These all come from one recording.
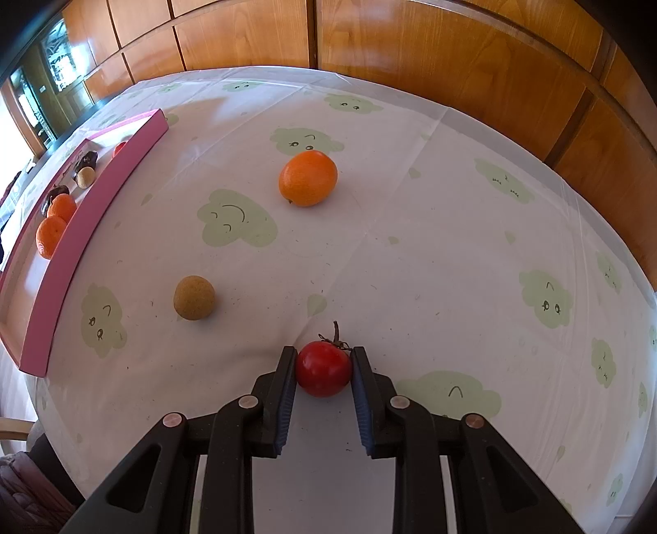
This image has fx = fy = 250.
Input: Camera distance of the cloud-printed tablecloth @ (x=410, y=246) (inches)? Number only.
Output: 6.0
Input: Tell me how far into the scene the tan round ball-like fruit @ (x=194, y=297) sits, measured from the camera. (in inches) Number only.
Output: 4.6
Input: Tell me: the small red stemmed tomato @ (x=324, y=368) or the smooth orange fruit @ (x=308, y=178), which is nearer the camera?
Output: small red stemmed tomato
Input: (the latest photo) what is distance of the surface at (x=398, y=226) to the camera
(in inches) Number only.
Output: 6.2
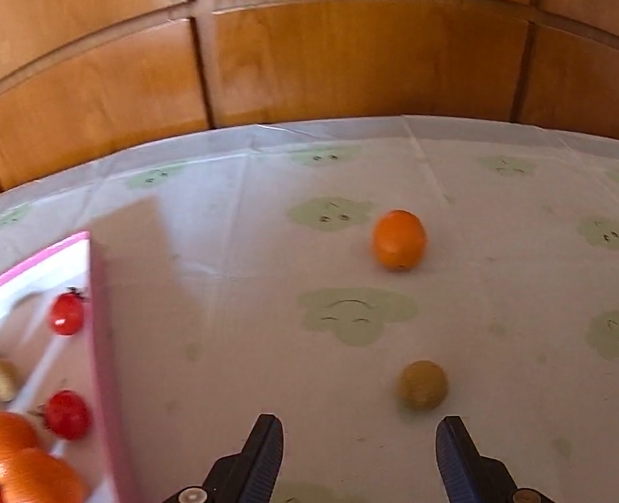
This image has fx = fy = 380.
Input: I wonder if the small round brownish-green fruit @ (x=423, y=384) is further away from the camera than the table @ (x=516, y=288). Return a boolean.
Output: False
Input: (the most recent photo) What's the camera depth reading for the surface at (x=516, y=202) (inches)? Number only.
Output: 11.7
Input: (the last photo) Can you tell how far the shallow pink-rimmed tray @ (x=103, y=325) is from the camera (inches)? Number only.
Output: 8.3
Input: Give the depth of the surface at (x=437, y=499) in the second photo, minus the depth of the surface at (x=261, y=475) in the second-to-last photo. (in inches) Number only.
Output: 1.3
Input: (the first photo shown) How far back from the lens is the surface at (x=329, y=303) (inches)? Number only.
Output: 5.4
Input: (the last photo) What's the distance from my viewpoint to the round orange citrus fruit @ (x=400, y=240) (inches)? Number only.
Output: 9.0
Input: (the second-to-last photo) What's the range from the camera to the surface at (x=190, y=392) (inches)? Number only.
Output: 4.5
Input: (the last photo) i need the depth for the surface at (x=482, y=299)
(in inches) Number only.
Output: 8.6
